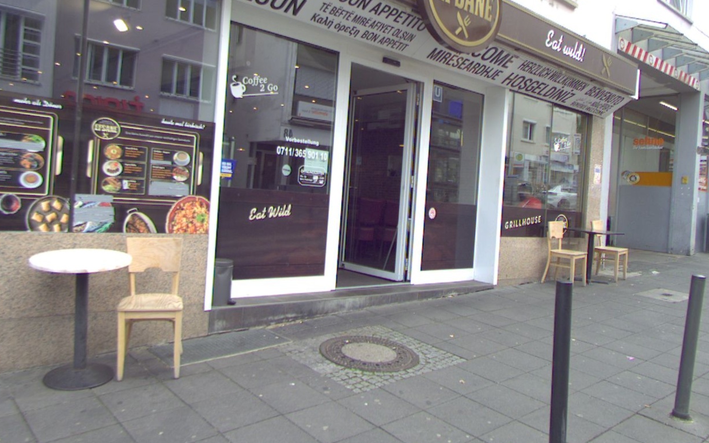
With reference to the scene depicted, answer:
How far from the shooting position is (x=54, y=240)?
375 centimetres

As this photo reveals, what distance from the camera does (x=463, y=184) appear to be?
774 cm

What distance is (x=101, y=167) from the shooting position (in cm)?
397

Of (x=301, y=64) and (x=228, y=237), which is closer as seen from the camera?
(x=228, y=237)

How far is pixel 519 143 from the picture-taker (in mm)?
9762

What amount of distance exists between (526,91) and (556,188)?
2.23 meters

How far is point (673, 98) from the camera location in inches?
533

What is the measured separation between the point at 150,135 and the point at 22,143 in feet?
2.80

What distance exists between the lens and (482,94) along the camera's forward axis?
757cm

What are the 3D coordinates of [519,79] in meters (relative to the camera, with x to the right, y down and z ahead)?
(2.09, -1.73, 7.23)

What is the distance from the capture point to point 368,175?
12394 mm

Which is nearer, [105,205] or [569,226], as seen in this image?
[105,205]

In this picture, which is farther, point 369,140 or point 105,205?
point 369,140

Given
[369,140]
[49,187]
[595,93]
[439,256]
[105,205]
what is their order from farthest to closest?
[369,140] → [595,93] → [439,256] → [105,205] → [49,187]

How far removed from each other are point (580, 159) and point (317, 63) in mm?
4519

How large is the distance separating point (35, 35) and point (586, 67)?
6845mm

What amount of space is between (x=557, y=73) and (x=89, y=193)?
593 cm

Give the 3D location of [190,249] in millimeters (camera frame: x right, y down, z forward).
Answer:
(-1286, 212, 4452)

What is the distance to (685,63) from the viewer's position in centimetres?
1124

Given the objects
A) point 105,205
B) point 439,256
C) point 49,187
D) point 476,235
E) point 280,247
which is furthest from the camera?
point 476,235

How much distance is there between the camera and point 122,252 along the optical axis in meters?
3.92

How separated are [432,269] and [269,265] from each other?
2.41m

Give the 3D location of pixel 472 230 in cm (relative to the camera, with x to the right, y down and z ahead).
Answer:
(153, 11, 750)
